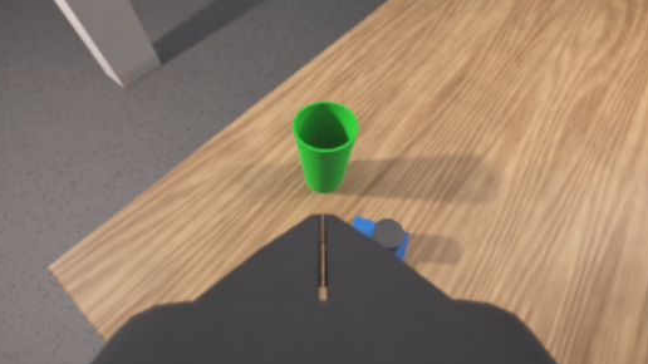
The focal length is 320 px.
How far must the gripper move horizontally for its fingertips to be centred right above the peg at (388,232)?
11.1 cm
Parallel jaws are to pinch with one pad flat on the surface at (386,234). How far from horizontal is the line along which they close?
90°
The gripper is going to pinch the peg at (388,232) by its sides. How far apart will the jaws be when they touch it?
3.5 cm
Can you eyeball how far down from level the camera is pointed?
60°
